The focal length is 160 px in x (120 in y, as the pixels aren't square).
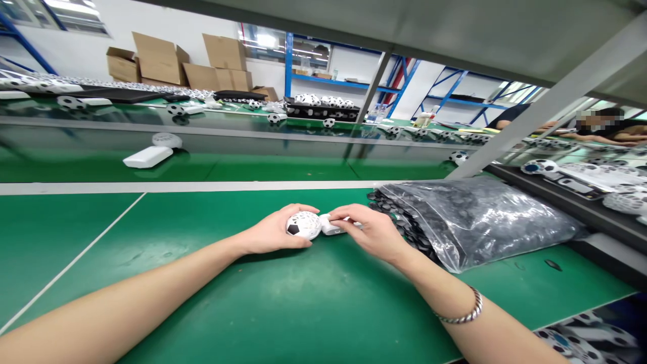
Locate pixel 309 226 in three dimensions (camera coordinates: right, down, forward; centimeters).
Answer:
(-1.4, 9.1, 24.3)

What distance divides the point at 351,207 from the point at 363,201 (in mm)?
171

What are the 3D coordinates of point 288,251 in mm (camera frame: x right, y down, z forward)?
(-50, 150, 259)

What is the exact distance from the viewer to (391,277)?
24.5cm

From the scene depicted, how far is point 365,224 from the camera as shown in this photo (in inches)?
8.16

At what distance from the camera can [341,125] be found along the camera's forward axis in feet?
3.734

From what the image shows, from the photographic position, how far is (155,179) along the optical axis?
1.255 ft

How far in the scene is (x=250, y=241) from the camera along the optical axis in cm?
20.9

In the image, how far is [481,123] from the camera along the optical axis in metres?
3.987

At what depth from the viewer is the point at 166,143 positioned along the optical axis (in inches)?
17.27

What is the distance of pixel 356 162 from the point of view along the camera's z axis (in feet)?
11.504

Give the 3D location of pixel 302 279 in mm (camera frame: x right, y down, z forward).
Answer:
(-22, 182, 222)

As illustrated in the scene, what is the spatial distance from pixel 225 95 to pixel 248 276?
2.465 m

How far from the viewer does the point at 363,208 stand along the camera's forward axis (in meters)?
0.230
